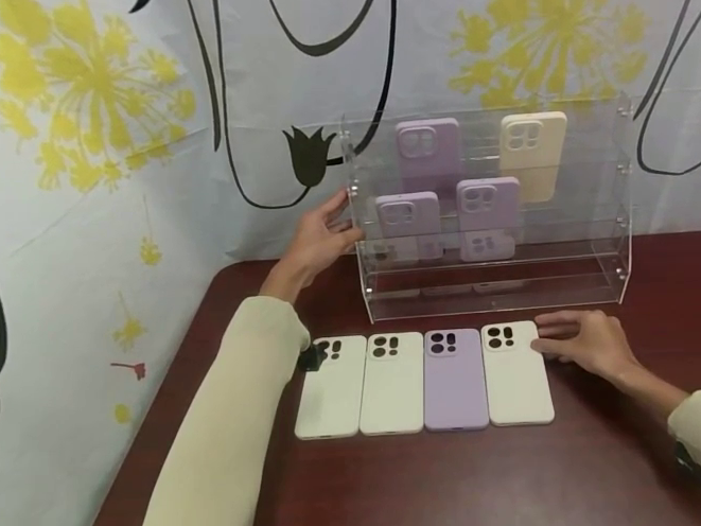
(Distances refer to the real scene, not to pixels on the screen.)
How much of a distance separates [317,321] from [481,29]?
483 millimetres

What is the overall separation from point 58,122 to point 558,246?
2.257 feet

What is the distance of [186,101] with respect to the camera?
70.6 centimetres

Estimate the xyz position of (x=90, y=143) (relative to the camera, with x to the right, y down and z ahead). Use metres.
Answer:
(-0.301, -0.157, 0.649)

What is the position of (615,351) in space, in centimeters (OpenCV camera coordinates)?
(29.1, 11.0, 52.5)

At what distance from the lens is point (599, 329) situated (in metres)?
0.550

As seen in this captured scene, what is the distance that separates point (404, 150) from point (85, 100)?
0.364m

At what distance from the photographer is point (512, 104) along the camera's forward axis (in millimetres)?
637

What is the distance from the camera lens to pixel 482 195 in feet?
1.923

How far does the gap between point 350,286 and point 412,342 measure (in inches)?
6.05

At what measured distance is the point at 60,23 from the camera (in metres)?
0.568

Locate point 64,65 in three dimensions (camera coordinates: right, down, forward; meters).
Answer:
(-0.300, -0.235, 0.588)

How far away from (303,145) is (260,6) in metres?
0.190

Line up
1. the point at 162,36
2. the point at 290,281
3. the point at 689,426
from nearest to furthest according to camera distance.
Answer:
the point at 689,426 → the point at 290,281 → the point at 162,36

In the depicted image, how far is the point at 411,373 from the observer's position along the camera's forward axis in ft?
2.127

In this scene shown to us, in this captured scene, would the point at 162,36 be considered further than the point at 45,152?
Yes

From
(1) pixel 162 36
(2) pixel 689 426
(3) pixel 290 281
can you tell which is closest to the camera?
(2) pixel 689 426

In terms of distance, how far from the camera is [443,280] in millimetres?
768

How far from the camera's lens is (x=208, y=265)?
0.873 meters

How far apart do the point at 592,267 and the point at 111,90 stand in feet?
2.265

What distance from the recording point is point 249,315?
1.627ft

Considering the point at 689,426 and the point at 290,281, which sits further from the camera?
the point at 290,281
